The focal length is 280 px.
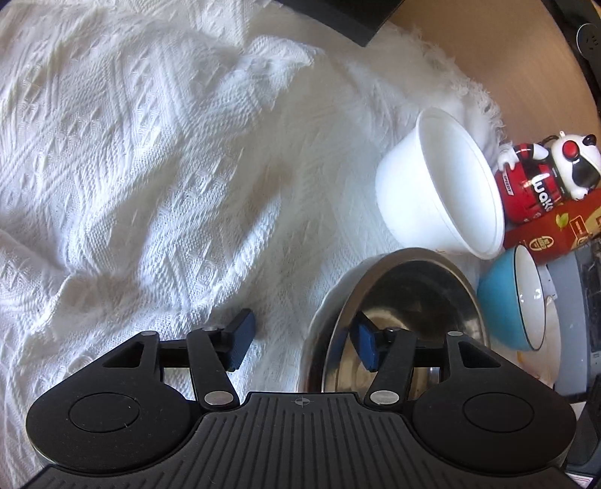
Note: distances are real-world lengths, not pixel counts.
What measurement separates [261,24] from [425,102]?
22.3 centimetres

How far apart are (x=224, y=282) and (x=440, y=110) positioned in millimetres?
239

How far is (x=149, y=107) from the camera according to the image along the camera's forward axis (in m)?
0.131

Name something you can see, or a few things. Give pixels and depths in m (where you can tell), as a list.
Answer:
- steel bowl [413,293]: 0.186 m
- red box [556,230]
- white bowl [416,188]: 0.194 m

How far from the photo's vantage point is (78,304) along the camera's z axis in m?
0.107

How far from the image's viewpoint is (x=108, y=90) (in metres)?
0.122

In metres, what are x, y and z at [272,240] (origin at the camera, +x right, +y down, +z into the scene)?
(-0.017, -0.005, 0.166)

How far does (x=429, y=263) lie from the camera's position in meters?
0.167

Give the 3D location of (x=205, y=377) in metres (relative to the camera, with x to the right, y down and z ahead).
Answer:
(-0.026, 0.035, 0.068)

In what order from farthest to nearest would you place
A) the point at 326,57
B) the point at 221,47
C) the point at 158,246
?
the point at 326,57
the point at 221,47
the point at 158,246

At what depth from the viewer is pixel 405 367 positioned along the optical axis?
73 millimetres

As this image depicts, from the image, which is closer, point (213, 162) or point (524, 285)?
point (213, 162)

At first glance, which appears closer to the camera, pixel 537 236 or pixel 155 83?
pixel 155 83

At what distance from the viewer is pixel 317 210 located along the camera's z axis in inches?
8.31

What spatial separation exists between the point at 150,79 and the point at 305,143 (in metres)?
0.124

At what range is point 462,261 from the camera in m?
0.302

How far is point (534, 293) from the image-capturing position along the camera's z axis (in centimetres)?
29.4

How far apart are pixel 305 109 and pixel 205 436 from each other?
8.31 inches
